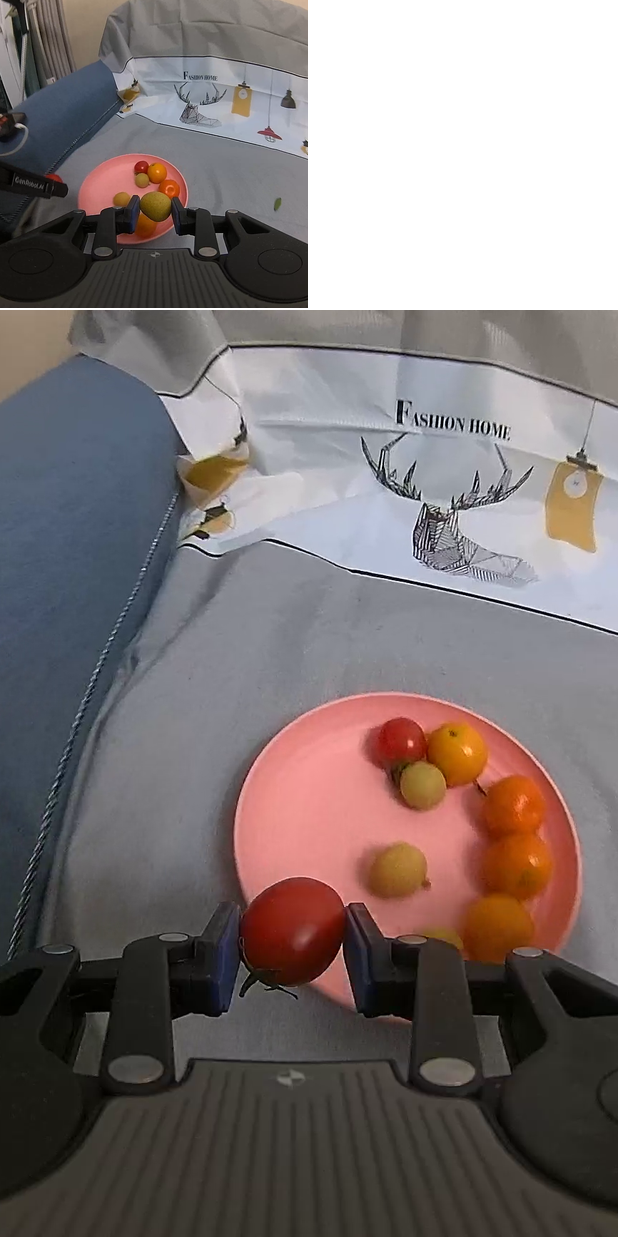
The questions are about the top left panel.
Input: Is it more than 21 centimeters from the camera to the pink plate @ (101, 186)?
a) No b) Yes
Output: b
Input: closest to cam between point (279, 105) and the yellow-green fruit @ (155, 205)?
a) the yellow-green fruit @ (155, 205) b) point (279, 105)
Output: a
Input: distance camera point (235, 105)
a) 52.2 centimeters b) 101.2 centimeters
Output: a
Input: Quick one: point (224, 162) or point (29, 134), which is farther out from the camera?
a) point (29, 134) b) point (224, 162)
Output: b
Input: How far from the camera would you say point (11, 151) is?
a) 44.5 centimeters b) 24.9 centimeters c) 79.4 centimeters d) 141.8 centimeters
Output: b
